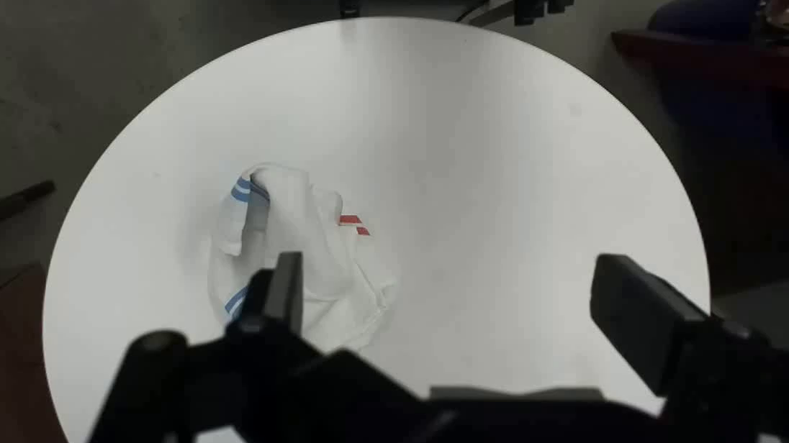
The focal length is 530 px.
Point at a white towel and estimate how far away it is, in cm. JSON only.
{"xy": [279, 214], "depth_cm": 57.3}
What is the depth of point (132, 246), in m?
0.69
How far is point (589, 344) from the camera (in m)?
0.73
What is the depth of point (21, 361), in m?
1.31
